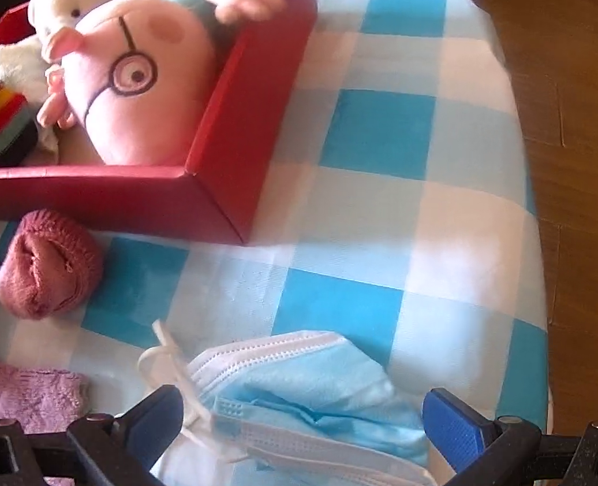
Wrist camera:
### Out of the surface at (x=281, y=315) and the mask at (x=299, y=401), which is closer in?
mask at (x=299, y=401)

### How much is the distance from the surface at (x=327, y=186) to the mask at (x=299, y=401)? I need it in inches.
4.3

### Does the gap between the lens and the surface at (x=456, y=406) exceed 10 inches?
No.

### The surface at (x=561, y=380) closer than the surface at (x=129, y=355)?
No.

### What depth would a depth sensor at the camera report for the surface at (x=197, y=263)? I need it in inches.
8.6

